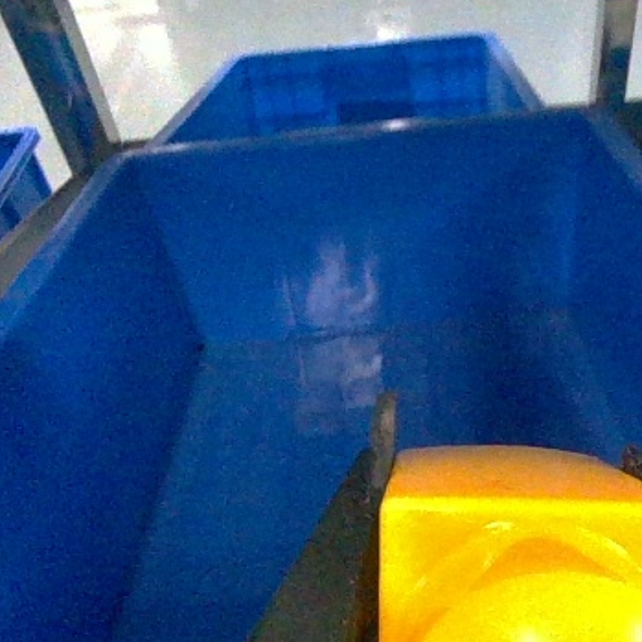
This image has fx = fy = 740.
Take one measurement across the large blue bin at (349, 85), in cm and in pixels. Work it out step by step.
True size ~ 34.5 cm
Edges: (190, 101), (518, 70)
Size in pixels = sqrt((518 - 190)**2 + (101 - 70)**2) = 329 px
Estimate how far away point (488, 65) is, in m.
0.908
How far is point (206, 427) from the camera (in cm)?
53.7
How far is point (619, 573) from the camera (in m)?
0.069
